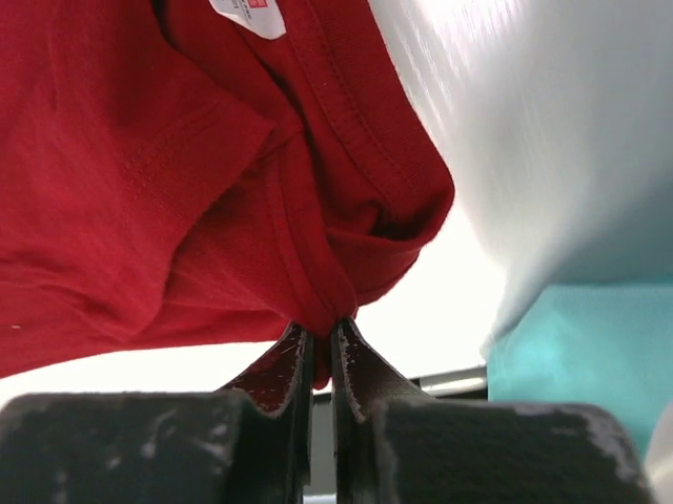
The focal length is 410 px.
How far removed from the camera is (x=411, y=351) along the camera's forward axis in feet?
0.772

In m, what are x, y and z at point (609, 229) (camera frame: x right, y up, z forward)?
(0.114, 0.011, 0.170)

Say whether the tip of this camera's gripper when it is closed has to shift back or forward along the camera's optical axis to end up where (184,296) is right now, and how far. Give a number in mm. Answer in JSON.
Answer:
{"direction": "forward", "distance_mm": 22}

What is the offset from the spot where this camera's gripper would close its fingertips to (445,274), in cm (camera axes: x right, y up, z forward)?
(5.6, 1.1, 5.0)

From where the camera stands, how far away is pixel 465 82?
0.477 ft

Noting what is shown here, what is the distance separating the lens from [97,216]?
6.69 inches

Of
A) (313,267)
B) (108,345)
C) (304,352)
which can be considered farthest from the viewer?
(108,345)

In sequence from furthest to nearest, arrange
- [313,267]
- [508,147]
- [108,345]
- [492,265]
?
[108,345], [492,265], [508,147], [313,267]

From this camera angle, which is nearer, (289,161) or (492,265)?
(289,161)

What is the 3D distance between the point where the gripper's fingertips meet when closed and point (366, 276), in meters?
0.019

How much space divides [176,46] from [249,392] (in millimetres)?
121

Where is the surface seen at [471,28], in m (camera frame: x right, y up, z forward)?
(0.045, 0.075, 0.135)

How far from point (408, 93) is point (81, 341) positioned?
0.702ft

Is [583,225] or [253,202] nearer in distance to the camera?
[253,202]

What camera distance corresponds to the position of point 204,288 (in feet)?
0.533

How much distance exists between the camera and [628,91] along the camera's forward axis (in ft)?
0.456

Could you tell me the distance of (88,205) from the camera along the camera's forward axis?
16.8 cm

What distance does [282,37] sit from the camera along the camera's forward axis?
13.1 cm

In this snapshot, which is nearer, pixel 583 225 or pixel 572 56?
pixel 572 56

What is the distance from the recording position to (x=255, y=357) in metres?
0.262

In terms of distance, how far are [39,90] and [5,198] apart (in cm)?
6.0

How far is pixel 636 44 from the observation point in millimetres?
131

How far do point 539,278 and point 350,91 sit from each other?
12.5 centimetres

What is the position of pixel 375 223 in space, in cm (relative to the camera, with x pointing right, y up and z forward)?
(1.4, 1.2, 14.9)

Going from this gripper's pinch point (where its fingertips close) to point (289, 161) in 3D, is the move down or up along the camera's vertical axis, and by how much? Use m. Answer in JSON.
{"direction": "up", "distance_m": 0.052}

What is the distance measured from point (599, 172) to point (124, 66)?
174mm

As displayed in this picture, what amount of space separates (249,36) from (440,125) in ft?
0.245
